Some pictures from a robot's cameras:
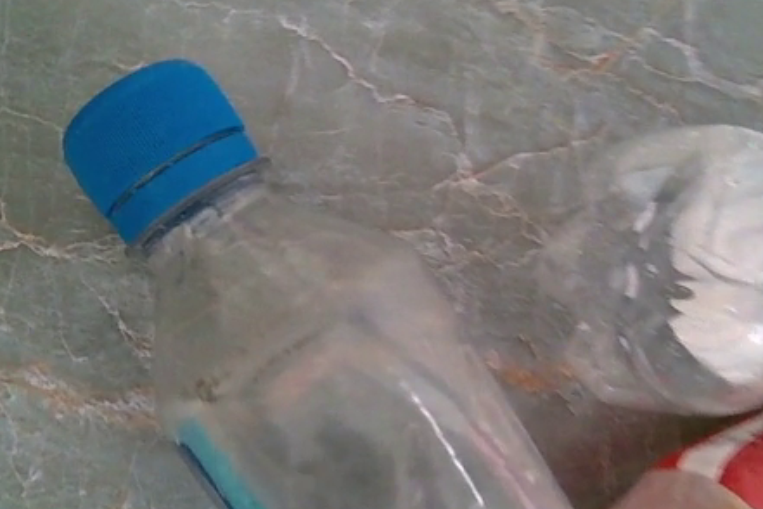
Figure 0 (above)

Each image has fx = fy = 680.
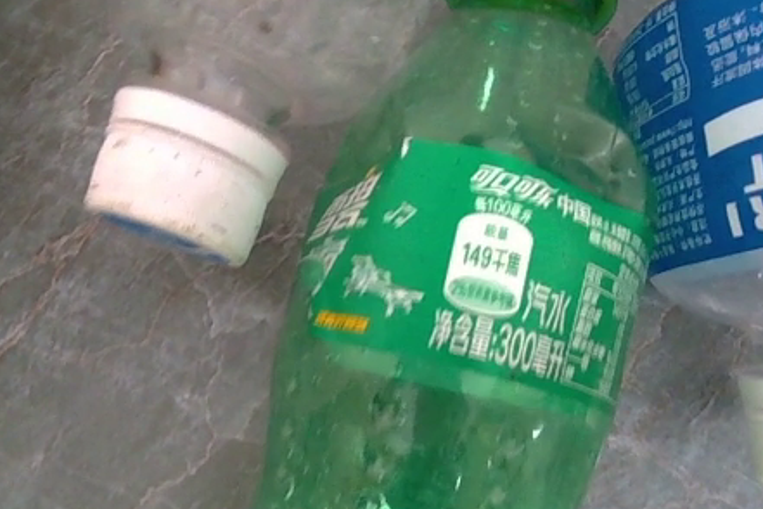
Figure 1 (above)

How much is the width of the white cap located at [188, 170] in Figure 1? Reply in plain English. A gripper closing on the white cap located at [188, 170] in Figure 1 needs an opening of about 28mm.
